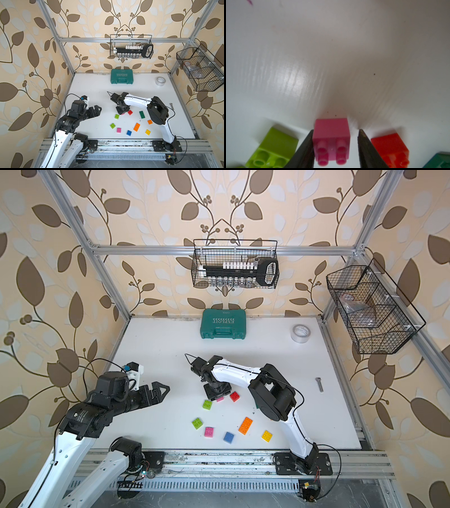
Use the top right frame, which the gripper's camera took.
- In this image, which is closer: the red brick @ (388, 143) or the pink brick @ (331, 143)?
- The pink brick
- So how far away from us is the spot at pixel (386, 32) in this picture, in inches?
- 2.9in
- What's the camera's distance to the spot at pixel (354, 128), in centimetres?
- 11.2cm
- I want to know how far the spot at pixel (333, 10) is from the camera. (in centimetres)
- 6.4cm
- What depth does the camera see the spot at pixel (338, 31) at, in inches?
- 2.7in
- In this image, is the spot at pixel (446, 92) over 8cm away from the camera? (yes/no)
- Yes
